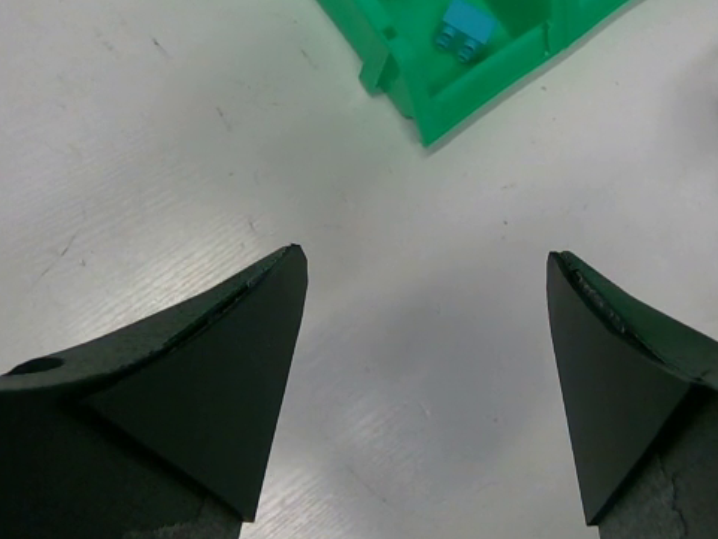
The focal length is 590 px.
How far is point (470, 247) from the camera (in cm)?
37.6
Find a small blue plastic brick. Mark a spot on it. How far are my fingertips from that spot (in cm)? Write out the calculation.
Where the fingertips would meet: at (424, 261), depth ≈ 14.9 cm
Small blue plastic brick: at (467, 30), depth ≈ 36.7 cm
Ahead = object depth - fingertip depth = 36.7 - 14.9 = 21.8 cm
Right of the fingertips ≈ 1.9 cm
Down from the fingertips ≈ -11.9 cm
Distance = √(ahead² + right² + down²) = √(21.8² + 1.9² + (-11.9)²) = 24.9 cm
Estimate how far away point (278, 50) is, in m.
0.368
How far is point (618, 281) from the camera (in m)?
0.399
